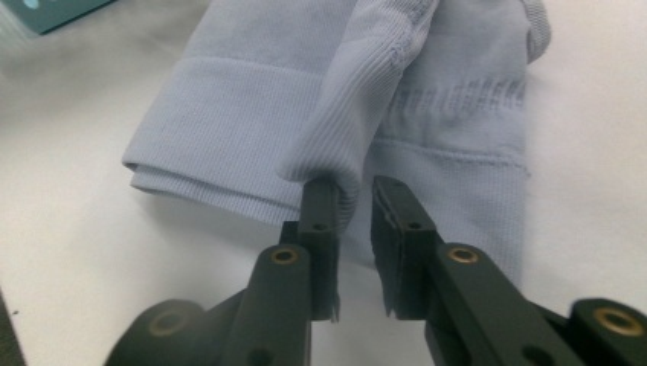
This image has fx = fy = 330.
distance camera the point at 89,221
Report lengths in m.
0.161
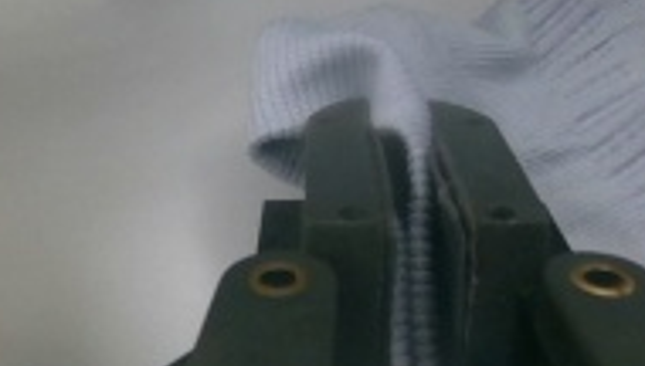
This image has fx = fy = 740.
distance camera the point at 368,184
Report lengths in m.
0.084
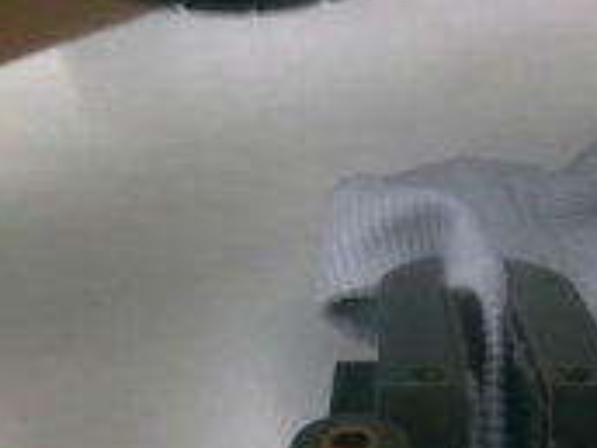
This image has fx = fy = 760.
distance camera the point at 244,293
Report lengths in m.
0.173
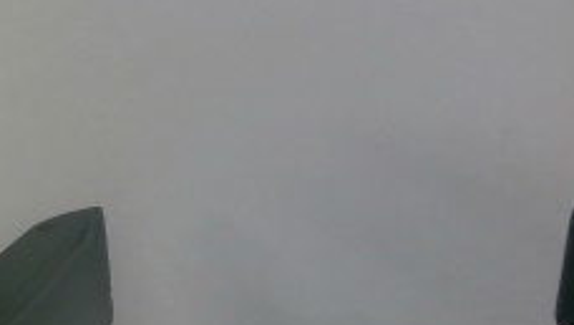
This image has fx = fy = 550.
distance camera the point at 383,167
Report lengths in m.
0.168
